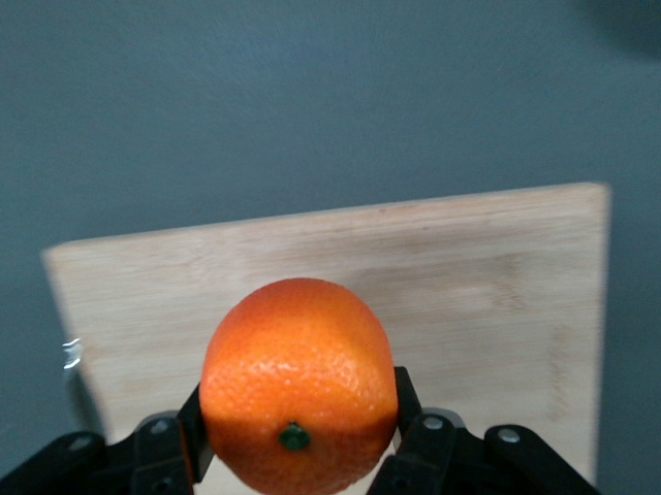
1. The fruit at (298, 384) — depth? Report lengths in cm. Tell me briefly.
Around 11.2 centimetres.
2. The board at (465, 278) — depth? Report lengths in cm. Tell me briefly.
Around 23.8 centimetres.
3. Pixel (382, 418) — depth? Report lengths in cm. Tell me briefly.
Around 12.1 centimetres.
4. Pixel (21, 198) — depth? Report lengths in cm. Tell me briefly.
Around 24.2 centimetres.
5. Pixel (52, 465) — depth? Report lengths in cm. Tell me briefly.
Around 9.6 centimetres.
6. Pixel (563, 464) — depth? Report lengths in cm. Tell me briefly.
Around 9.4 centimetres.
7. Which is the far one, pixel (607, 28) or pixel (490, 395)? Tell me briefly.
Pixel (490, 395).
